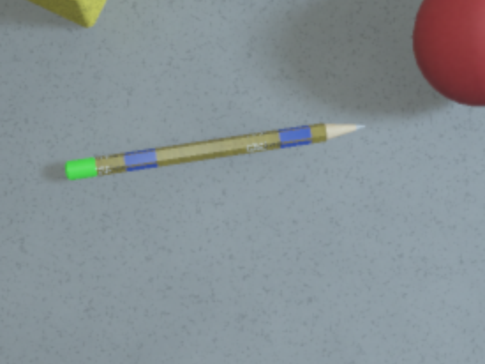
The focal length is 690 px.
Distance of the pencil at (205,150) from camera < 60 cm? (yes/no)

Yes.

Distance of the point at (355,119) from camera < 17 cm? (yes/no)

No.

Distance of the point at (41,359) from camera < 40 cm? (yes/no)

Yes.

